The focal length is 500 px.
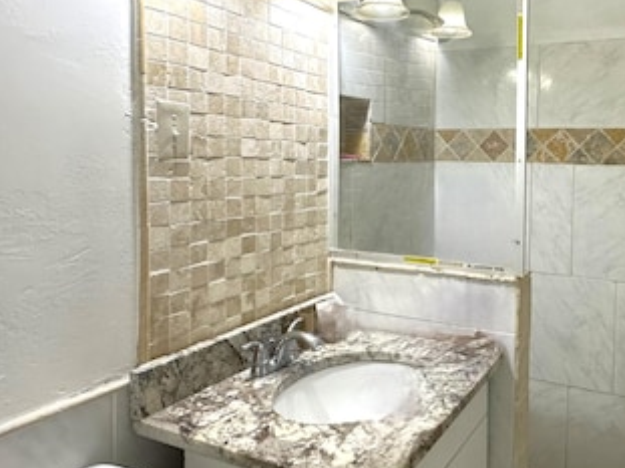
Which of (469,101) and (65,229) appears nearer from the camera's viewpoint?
(65,229)

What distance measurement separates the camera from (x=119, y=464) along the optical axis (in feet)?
3.70

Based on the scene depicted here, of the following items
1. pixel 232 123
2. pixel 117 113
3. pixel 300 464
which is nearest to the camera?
pixel 300 464

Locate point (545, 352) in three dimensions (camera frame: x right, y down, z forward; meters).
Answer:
(0.97, 0.49, 1.93)

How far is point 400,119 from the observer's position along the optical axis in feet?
5.49

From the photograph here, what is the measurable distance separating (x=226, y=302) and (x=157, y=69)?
535 mm

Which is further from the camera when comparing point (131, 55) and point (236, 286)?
point (236, 286)

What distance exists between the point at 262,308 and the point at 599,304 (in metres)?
1.29

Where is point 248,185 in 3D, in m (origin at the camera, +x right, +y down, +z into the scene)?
(-0.13, -0.12, 1.30)

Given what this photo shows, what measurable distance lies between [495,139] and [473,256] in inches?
17.0

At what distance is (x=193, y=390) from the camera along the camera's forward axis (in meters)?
1.19

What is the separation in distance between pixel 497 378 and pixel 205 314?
2.39 ft

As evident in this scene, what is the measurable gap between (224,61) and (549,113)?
1.28 metres

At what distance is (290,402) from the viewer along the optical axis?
124 cm

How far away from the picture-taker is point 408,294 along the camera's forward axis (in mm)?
1390

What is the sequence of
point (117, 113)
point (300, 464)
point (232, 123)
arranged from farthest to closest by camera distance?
point (232, 123)
point (117, 113)
point (300, 464)

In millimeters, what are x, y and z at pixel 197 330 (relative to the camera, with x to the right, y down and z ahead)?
(-222, 203, 1223)

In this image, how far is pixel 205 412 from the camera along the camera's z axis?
1.11m

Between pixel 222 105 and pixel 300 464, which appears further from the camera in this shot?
pixel 222 105

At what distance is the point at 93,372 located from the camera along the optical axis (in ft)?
3.52

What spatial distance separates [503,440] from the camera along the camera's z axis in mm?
1268

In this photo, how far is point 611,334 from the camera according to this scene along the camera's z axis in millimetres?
1752

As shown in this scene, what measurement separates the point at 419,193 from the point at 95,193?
98 centimetres
